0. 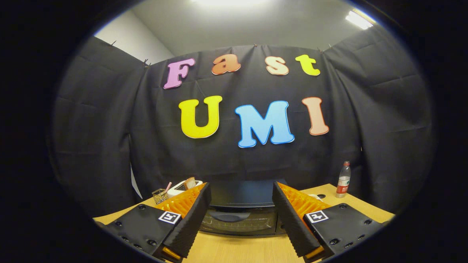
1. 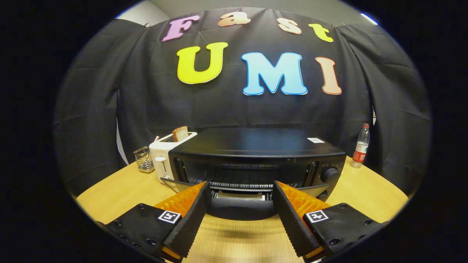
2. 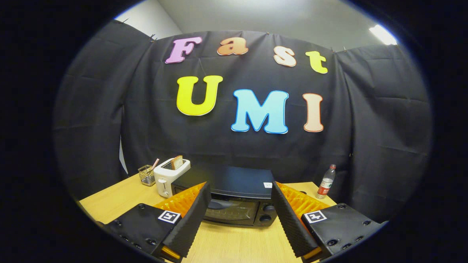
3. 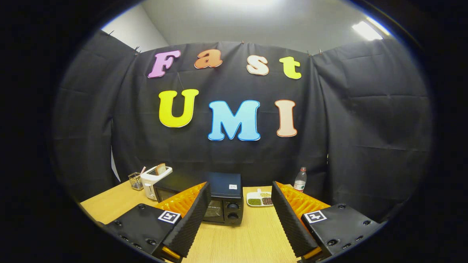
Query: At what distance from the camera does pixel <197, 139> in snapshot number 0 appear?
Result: 0.813m
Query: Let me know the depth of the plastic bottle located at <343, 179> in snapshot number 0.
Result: 0.388m
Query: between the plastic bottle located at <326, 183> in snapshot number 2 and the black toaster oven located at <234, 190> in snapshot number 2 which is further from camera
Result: The plastic bottle
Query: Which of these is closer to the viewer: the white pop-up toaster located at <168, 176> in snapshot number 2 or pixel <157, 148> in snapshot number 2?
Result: The white pop-up toaster located at <168, 176> in snapshot number 2
